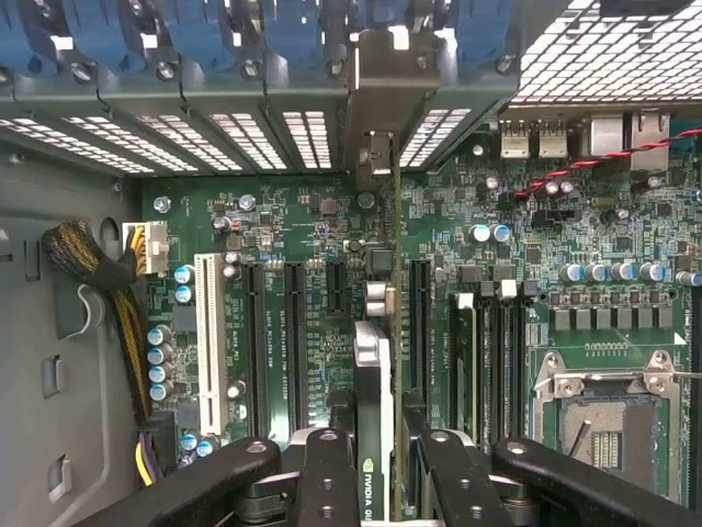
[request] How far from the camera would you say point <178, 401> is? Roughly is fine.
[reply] Around 8 inches.
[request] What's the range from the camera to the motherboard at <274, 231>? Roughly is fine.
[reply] Its depth is about 8 inches.
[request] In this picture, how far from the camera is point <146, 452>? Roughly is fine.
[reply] The depth is 7 inches.
